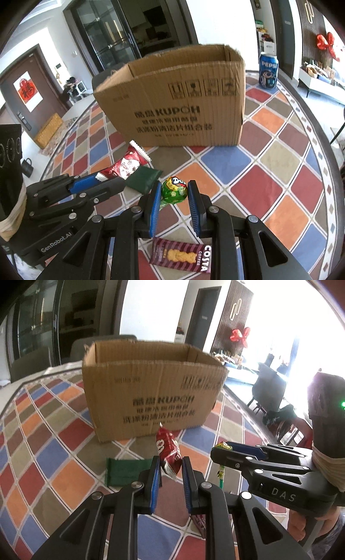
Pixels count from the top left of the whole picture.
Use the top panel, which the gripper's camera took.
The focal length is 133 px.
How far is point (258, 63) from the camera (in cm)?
95.2
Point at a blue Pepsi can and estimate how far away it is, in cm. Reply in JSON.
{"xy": [268, 71], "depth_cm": 26.1}
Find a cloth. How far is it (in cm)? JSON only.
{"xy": [144, 178], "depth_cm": 22.2}
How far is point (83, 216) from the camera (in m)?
0.073
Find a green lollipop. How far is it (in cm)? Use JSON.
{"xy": [174, 189], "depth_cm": 10.4}
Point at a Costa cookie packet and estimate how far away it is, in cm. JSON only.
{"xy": [181, 257], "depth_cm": 12.8}
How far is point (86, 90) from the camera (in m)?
1.678
